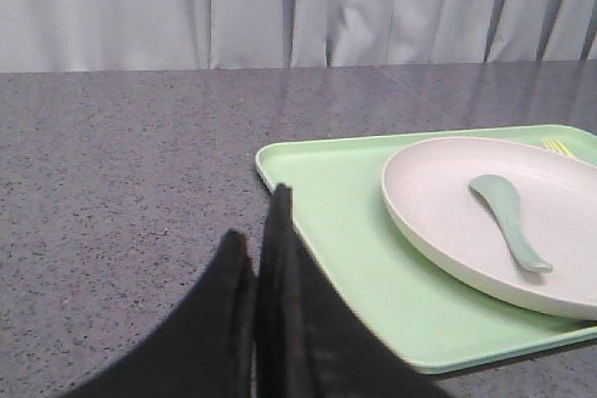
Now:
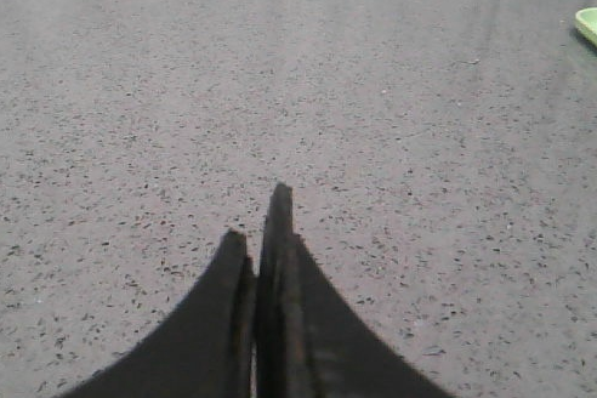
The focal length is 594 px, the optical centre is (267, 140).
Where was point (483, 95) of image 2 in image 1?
[165, 286]
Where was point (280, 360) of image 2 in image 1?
on the gripper
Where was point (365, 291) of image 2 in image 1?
out of view
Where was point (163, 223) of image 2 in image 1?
out of view
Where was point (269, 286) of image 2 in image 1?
on the gripper
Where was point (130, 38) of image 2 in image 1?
out of view
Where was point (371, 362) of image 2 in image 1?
on the gripper
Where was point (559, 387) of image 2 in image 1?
out of view
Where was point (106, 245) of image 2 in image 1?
out of view
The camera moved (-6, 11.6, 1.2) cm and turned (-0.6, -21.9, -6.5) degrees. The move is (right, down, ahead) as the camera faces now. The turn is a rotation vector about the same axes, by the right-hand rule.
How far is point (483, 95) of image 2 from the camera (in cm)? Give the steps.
In image 1: (165, 286)
Lens distortion: small
Corrected for the turn = (165, 286) rotated by (0.6, 21.9, 6.5) degrees = (379, 280)
Shift in y = 280 − 95 = 185 px
Pixels from centre = 280 − 140 = 140 px
Depth = (focal length × move down − pixels from centre × move ahead) / shift = (594 × 11.6 − 140 × 1.2) / 185 = (6890.4 − 168) / 185 = 6722.4 / 185 = 36.3 cm
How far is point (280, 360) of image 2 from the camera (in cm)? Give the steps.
In image 1: it moves with the camera, so can't triangulate
Depth by eye ≈ 7.8 cm
